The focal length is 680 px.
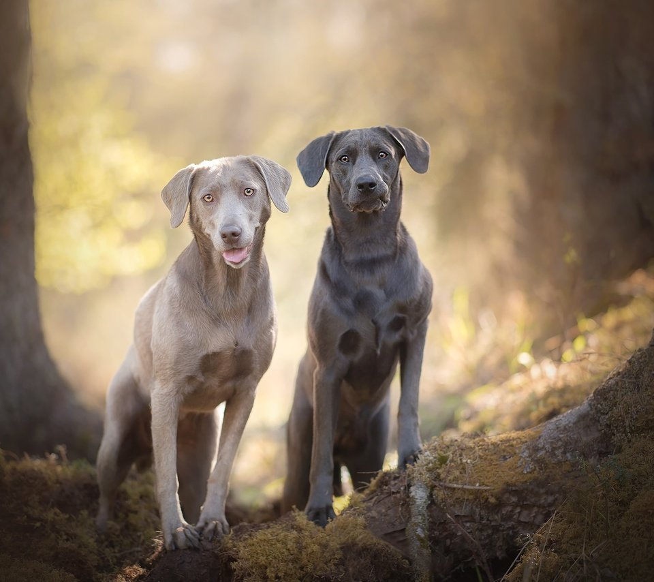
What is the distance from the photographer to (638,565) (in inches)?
110

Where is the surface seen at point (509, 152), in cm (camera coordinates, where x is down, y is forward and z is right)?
(-179, 884, 238)

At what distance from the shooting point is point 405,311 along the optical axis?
4371 millimetres

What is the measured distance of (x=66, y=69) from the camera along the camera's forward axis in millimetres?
11844

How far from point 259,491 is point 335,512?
345 centimetres

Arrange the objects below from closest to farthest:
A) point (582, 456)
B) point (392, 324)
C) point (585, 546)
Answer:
point (585, 546)
point (582, 456)
point (392, 324)

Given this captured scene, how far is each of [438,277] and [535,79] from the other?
330 centimetres

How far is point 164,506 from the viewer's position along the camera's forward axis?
3.96 m

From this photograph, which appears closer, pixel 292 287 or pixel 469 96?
pixel 469 96

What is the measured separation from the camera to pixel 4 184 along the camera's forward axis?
5.77 metres

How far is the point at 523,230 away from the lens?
8.69 meters

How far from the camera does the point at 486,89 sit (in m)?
8.92

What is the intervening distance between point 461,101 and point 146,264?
22.8 ft

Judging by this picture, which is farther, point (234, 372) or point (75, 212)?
point (75, 212)

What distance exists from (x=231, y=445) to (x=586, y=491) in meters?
2.08

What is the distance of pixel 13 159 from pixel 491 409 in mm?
4746

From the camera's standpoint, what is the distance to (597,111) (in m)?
7.71

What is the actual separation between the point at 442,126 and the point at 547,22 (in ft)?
7.09

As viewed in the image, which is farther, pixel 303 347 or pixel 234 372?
pixel 303 347

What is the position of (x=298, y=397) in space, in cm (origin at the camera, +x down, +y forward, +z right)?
(80, 507, -21)

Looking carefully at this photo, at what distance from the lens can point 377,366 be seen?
4504mm

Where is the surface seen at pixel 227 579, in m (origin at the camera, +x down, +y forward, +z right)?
(1.54, 3.63, -0.53)

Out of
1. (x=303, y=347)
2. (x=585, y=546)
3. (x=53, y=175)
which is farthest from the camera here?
(x=303, y=347)
